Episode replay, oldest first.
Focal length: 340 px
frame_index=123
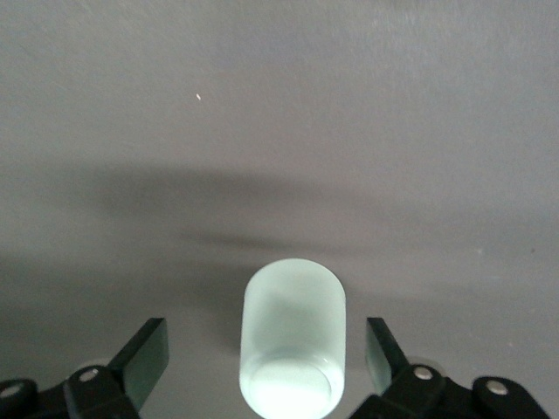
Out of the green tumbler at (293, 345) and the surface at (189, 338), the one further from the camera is the surface at (189, 338).
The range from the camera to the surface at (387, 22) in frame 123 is 19.9 cm.
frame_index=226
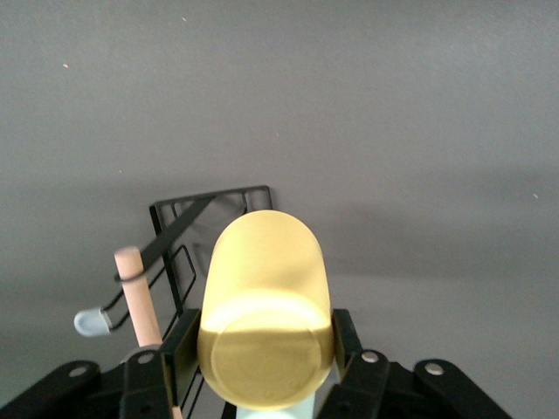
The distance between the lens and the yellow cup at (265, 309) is 12.6 cm.
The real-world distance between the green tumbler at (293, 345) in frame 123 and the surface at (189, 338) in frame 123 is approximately 13.2 cm.
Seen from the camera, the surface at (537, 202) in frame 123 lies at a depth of 22.8 cm.
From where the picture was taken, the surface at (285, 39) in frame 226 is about 31.6 cm away.
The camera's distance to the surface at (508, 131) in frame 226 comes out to 32.7 cm.
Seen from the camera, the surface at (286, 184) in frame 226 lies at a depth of 35.8 cm.
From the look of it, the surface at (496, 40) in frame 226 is 30.5 cm from the camera.
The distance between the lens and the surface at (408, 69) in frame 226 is 31.6 cm.
